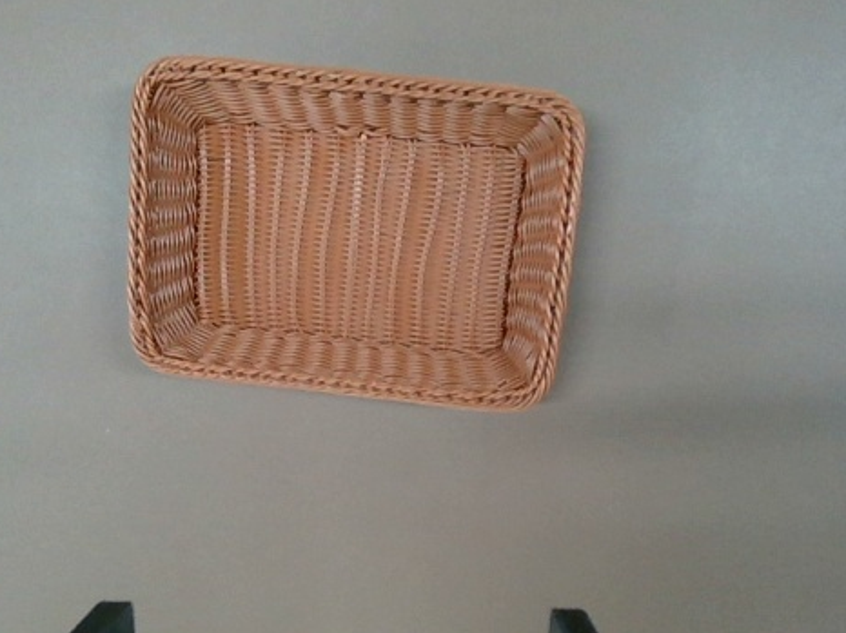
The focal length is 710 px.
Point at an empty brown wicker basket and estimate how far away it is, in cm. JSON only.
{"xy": [347, 75], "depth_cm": 51.6}
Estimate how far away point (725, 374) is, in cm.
61.2
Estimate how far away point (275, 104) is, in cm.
55.1
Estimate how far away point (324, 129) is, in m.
0.578
